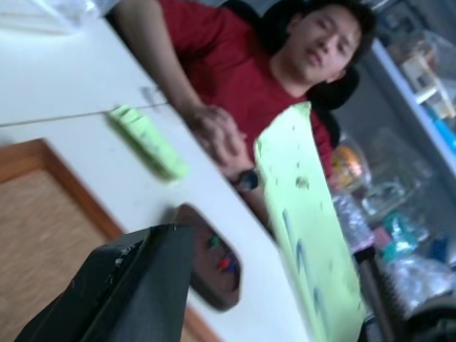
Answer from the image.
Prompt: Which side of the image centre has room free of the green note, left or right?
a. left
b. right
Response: b. right

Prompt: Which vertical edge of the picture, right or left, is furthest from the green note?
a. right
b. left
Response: a. right

